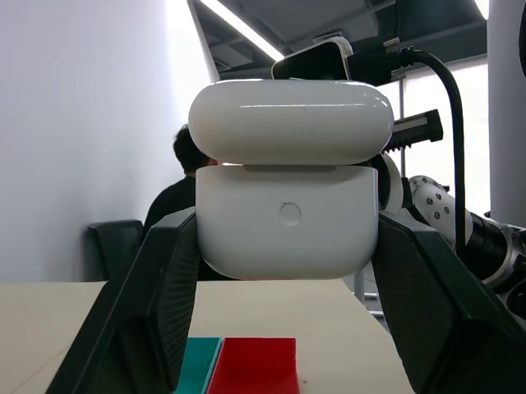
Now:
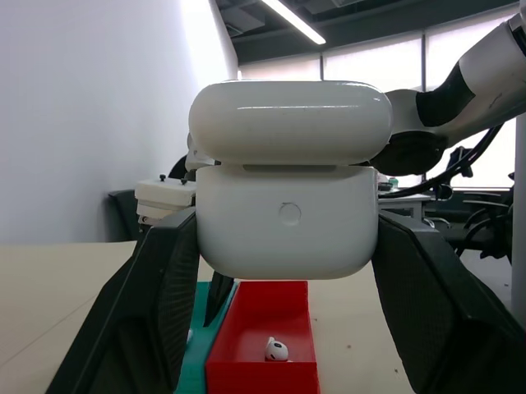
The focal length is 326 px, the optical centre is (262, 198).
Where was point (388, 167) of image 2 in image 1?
hidden
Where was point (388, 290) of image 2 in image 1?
on the gripper
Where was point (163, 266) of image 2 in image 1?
on the gripper
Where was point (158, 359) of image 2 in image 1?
on the gripper
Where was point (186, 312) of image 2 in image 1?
on the gripper
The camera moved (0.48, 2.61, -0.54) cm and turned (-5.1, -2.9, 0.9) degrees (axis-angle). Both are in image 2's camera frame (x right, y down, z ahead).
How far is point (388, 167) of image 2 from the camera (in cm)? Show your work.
In image 1: hidden, so can't triangulate
Estimated depth ~ 34.7 cm
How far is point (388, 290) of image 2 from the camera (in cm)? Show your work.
In image 1: it moves with the camera, so can't triangulate
Estimated depth ~ 8.3 cm
